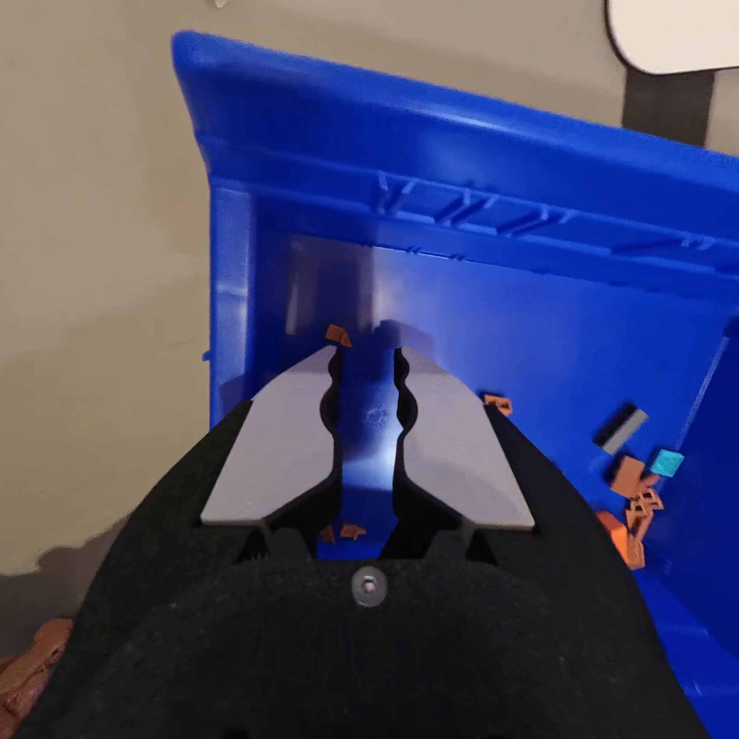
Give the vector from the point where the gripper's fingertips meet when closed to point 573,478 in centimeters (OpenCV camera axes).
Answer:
(13.7, 8.1, 6.2)

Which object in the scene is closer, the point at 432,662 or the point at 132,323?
the point at 432,662

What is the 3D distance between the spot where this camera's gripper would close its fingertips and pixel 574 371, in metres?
0.129

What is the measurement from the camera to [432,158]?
7.0 centimetres

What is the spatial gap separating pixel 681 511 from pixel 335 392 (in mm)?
250

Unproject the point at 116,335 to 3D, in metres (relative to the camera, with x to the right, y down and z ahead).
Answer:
(-0.128, -0.017, 0.157)

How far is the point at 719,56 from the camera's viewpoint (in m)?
0.145

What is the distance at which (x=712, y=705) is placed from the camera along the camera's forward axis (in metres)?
0.152

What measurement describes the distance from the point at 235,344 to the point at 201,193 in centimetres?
8.3

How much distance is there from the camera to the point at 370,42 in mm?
134

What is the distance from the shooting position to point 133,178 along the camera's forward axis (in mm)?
139

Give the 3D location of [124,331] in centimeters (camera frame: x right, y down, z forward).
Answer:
(-12.4, -1.9, 15.7)

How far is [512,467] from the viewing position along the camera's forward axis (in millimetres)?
75

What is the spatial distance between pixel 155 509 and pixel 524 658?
70mm

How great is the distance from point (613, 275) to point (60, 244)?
0.261 m

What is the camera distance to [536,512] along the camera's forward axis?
66mm

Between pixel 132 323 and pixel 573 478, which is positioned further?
pixel 573 478

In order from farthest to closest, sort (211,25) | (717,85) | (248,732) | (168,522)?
(717,85), (211,25), (168,522), (248,732)

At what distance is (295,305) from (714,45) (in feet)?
0.756

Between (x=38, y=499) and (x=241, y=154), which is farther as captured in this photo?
(x=38, y=499)

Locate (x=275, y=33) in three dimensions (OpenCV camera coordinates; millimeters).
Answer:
(-39, -141, 130)

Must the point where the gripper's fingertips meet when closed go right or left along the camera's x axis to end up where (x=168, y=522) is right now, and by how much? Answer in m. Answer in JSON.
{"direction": "left", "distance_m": 0.040}

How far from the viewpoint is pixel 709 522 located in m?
0.188

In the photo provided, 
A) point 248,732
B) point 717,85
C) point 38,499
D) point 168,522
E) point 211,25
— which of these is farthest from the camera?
point 38,499

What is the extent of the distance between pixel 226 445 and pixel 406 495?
0.047 meters

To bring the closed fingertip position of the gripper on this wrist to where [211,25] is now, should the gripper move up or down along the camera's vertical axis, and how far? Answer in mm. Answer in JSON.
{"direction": "up", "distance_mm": 133}

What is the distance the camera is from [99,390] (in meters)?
0.163
